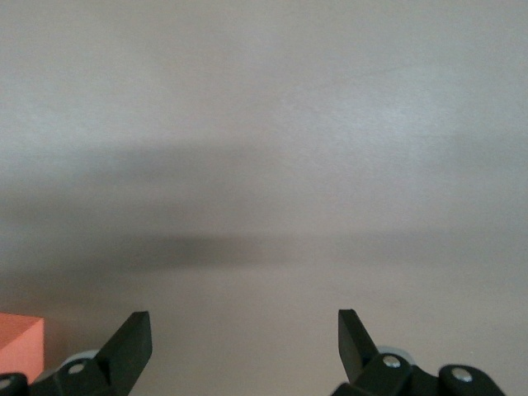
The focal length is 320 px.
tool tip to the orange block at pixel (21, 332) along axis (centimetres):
13.2
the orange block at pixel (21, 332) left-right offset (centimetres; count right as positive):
-22.2
